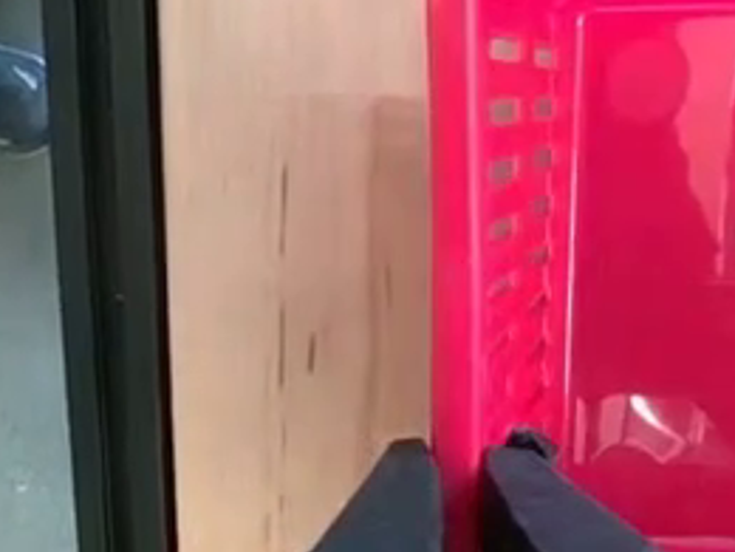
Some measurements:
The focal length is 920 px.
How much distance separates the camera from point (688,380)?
I'd say 15.7 centimetres.
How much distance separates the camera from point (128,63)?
I'd say 16.5 centimetres.
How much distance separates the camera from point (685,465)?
I'd say 15.9 centimetres.
